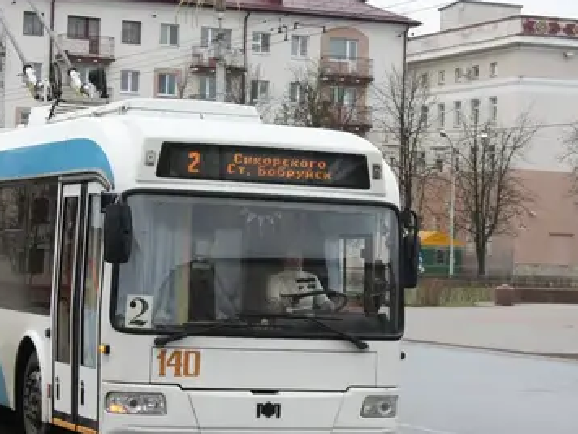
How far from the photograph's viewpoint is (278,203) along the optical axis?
37.6 ft

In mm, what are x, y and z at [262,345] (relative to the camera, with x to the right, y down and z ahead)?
(-199, 953, 11091)

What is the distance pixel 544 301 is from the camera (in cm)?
5559

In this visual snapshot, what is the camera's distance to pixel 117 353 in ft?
35.9

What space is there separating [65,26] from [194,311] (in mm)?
70299

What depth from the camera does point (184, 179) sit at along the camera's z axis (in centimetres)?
1130

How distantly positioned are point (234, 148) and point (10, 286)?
10.3ft

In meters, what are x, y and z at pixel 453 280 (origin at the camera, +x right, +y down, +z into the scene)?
(6.76, 2.60, 61.47)

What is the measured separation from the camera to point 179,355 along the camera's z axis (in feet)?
36.0

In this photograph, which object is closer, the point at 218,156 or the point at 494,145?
the point at 218,156

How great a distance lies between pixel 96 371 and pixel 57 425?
107 cm

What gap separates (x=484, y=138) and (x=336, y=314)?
66966mm

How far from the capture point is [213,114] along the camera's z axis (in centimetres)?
1305

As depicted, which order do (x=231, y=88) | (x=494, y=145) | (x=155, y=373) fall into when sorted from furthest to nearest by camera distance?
(x=494, y=145), (x=231, y=88), (x=155, y=373)

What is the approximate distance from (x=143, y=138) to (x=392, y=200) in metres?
2.09

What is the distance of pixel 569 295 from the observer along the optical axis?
55.4 metres

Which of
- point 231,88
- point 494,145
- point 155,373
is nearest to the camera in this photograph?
point 155,373

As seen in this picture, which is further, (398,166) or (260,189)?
(398,166)

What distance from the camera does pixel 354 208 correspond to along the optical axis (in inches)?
461

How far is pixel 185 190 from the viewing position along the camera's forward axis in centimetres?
1125

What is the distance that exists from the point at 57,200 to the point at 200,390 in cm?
251

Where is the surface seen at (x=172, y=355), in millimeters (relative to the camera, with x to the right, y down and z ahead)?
(-853, 1014, 10958)

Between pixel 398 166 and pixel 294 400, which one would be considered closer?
pixel 294 400
